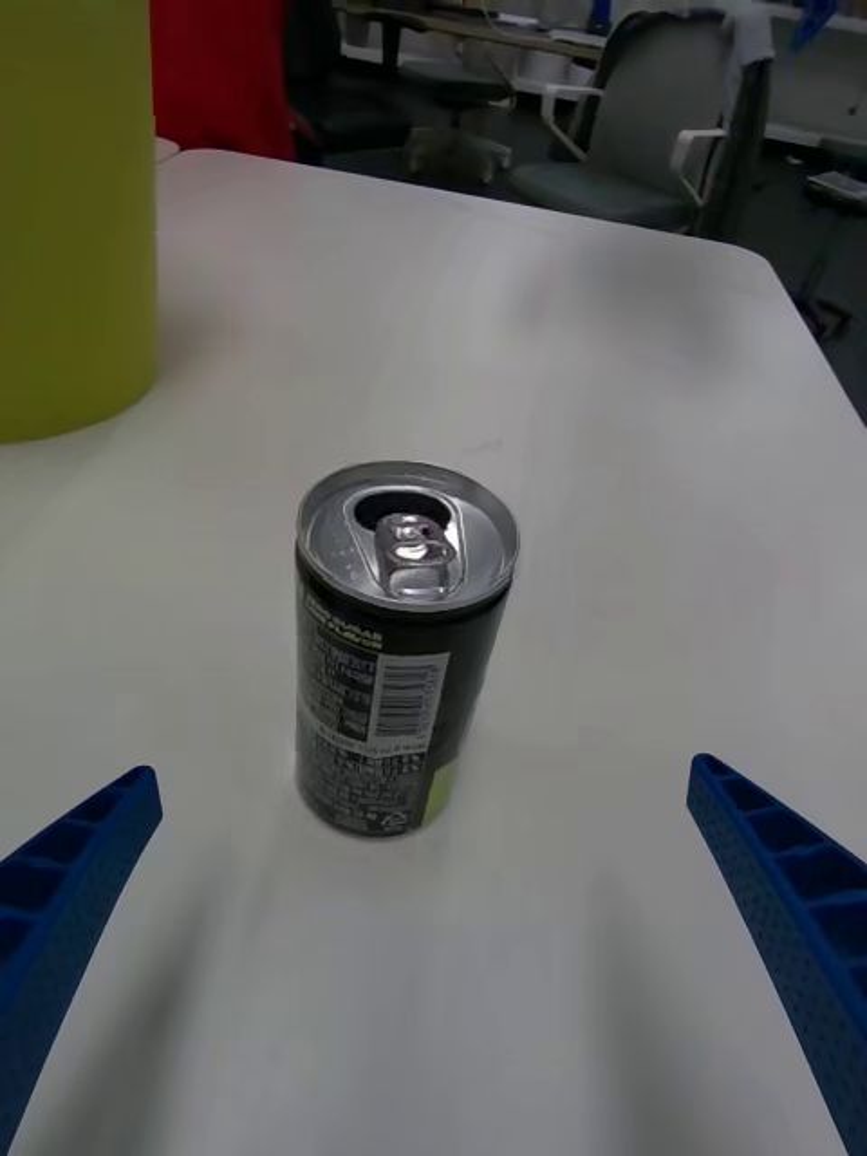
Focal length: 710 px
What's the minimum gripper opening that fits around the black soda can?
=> approximately 0.046 m
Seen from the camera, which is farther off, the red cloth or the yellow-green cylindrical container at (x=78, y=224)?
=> the red cloth
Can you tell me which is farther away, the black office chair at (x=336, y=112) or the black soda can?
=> the black office chair
